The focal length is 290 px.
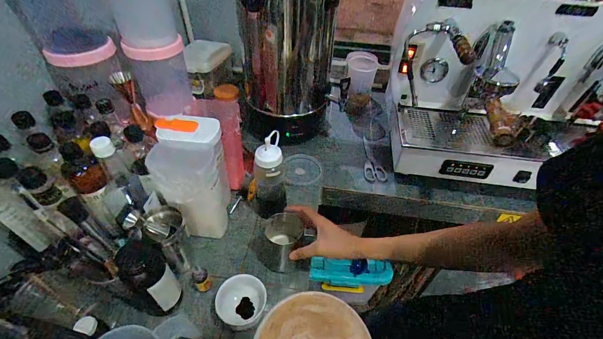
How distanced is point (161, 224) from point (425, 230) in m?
0.70

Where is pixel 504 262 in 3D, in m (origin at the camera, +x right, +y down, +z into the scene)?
(0.344, 0.158, 0.493)

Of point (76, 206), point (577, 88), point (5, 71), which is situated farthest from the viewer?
point (577, 88)

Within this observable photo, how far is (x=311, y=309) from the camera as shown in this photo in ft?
0.80

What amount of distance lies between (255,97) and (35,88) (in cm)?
53.3

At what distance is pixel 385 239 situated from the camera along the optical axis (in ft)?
1.82

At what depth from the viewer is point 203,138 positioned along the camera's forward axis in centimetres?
58.1

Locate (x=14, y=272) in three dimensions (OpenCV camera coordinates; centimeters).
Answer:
(-56.6, 20.3, 57.4)

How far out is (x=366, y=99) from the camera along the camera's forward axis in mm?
1021

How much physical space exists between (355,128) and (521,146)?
460 mm

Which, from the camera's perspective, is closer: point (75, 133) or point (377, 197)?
point (75, 133)

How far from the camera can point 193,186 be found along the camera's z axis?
55.7 centimetres

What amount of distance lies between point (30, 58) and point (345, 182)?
759 millimetres

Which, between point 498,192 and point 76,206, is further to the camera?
point 498,192

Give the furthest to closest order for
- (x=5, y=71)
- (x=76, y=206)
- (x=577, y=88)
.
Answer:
(x=577, y=88)
(x=5, y=71)
(x=76, y=206)

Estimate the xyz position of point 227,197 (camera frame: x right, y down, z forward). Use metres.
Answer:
(-0.193, 0.074, 0.761)

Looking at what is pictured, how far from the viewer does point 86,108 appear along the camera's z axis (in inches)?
23.84

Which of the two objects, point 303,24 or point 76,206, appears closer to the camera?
point 76,206

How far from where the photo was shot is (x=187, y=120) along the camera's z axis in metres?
0.60

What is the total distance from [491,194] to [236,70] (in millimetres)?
989

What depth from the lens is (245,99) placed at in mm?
932

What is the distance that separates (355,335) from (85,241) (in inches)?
20.58

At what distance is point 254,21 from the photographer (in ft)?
2.39
